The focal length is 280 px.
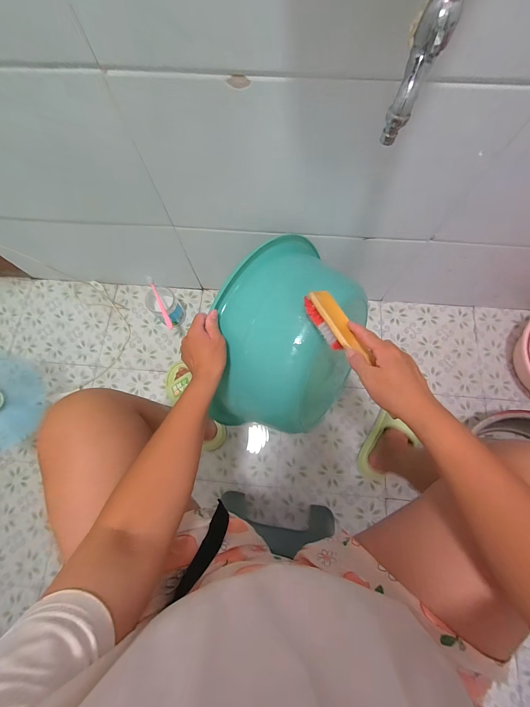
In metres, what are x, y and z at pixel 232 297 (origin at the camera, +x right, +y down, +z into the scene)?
(-0.055, -0.095, 0.467)

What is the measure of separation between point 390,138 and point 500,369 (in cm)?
87.8

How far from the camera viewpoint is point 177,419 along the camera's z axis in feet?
1.20

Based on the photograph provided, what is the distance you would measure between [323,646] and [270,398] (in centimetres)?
32.2

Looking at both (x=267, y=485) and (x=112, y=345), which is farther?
(x=112, y=345)

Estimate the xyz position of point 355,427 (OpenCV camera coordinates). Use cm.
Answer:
(26.6, 21.7, 81.0)

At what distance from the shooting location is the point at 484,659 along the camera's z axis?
29.0 centimetres

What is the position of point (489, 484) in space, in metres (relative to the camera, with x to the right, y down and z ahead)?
(0.198, 0.116, 0.243)

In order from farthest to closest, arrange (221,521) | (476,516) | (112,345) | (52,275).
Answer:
(52,275)
(112,345)
(221,521)
(476,516)

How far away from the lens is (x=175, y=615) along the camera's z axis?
22.1 centimetres

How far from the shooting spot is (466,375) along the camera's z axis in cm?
84.8

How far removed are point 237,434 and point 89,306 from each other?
2.178 ft

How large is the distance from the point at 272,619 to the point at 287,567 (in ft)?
0.20

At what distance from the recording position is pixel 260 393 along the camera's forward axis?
0.49 meters

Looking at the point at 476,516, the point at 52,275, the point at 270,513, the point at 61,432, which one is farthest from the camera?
the point at 52,275

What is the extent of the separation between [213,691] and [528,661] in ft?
1.03

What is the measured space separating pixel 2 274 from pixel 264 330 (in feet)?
3.38

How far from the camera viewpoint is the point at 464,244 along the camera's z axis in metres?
0.68

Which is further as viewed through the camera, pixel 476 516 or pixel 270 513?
pixel 270 513

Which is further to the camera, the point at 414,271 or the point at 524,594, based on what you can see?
the point at 414,271

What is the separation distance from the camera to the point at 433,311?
3.013 ft

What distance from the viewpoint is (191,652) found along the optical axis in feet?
0.64

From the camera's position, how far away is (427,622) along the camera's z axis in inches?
12.13
